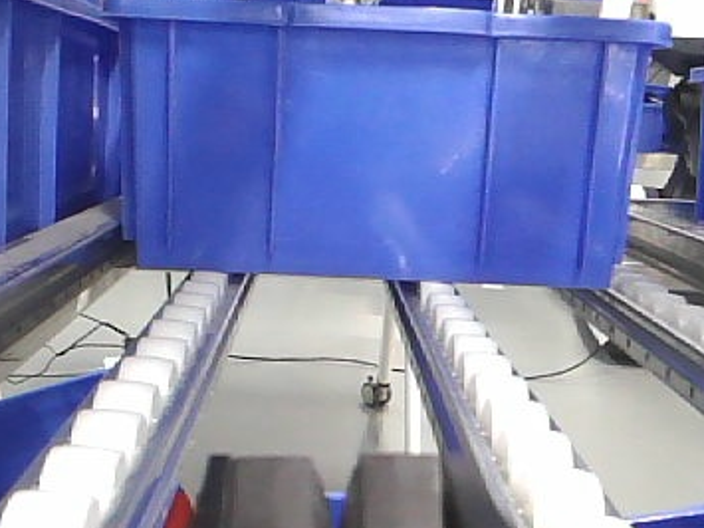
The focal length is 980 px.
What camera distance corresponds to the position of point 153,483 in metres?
0.351

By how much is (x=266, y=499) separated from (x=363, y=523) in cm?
1.1

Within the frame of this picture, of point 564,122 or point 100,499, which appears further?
point 564,122

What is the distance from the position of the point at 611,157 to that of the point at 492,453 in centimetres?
29.6

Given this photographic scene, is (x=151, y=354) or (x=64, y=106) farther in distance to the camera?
(x=64, y=106)

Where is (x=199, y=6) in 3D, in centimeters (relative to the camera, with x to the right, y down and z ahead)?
(-9.3, -15.7, 59.4)

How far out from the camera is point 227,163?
621 mm

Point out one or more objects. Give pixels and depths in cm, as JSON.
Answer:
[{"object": "blue bin", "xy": [373, 139], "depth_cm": 61.7}]

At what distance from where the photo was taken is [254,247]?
24.96 inches

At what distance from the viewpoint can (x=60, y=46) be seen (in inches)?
25.29

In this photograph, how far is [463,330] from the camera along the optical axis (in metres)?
0.564

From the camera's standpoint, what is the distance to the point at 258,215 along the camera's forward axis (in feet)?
2.064

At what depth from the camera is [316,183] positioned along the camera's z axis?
62.3 centimetres

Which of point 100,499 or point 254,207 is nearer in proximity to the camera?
point 100,499

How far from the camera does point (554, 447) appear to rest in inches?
14.75

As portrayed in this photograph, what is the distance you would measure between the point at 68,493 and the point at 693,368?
1.108 feet

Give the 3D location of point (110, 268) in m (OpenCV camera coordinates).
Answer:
(-0.166, 0.003, 0.666)

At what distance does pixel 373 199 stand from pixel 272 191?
2.56 inches
